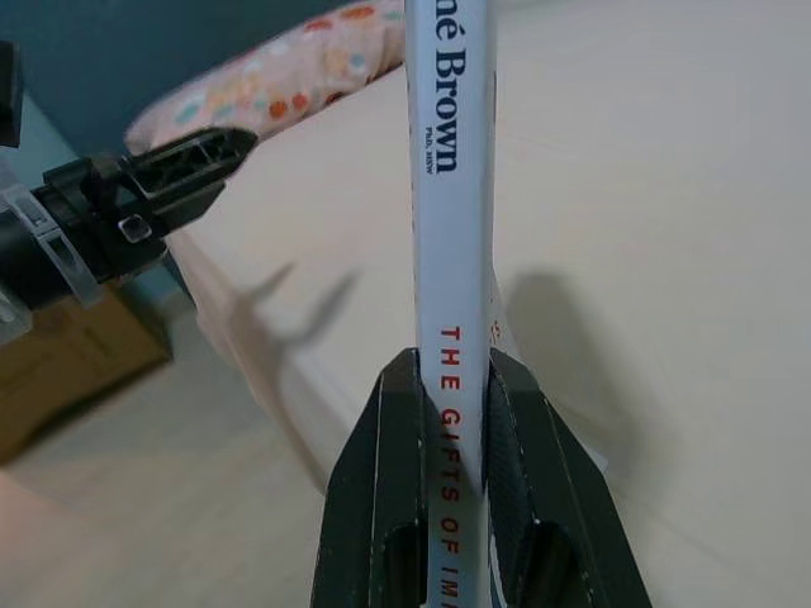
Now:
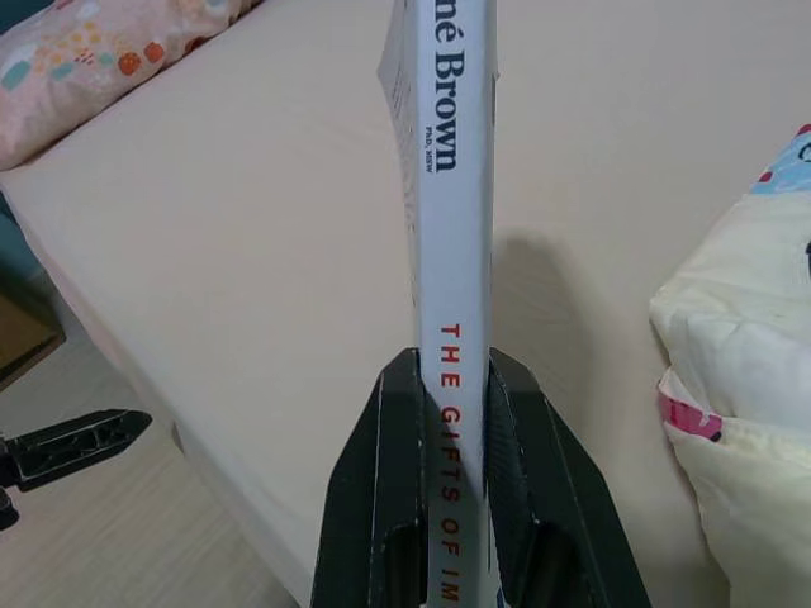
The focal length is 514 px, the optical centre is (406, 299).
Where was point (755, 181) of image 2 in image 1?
out of view
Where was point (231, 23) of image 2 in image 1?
[368, 82]
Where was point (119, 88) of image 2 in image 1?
[268, 128]
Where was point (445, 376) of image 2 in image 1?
moved
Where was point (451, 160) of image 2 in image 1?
moved
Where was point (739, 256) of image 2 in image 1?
out of view
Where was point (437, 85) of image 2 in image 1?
moved
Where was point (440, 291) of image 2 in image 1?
moved
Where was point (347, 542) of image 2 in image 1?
on the gripper
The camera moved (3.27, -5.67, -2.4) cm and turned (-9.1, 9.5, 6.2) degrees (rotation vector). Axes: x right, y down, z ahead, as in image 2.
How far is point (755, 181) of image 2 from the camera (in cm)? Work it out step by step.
Match in image 1: out of view, so can't triangulate
Depth ≈ 32.0 cm
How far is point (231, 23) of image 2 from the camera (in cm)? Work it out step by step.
Match in image 1: (368, 82)
Lens distortion: small
With the camera's turn undone = (368, 82) rotated by (9.1, -9.5, -6.2) degrees = (242, -20)
Disparity in y = -20 − 23 = -43 px
Pixels from centre = -20 − 299 = -319 px
Depth = (focal length × move down − pixels from centre × move ahead) ÷ disparity = (514 × (-5.67) − (-319) × (-2.4)) ÷ (-43) = (-2914.38 − 765.6) ÷ (-43) = -3679.98 ÷ (-43) = 85.6 cm
